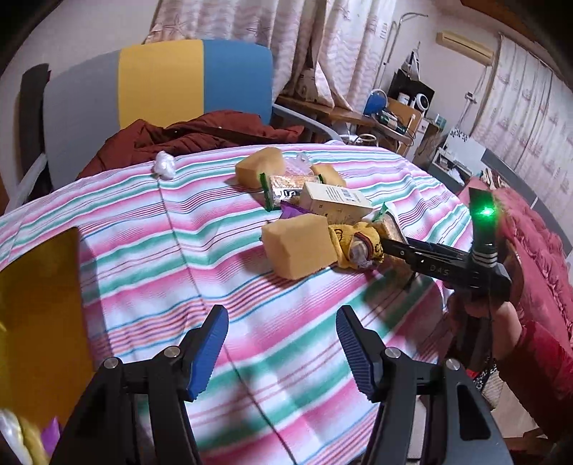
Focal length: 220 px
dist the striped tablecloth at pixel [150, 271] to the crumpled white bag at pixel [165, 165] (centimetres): 21.7
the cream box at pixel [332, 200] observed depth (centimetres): 28.0
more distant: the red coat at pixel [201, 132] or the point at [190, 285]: red coat at pixel [201, 132]
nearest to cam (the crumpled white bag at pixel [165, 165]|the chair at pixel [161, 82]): crumpled white bag
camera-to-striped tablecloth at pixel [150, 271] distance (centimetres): 20.9
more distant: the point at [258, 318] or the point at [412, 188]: point at [412, 188]
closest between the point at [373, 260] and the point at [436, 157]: point at [373, 260]
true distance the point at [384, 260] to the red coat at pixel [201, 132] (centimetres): 55.0
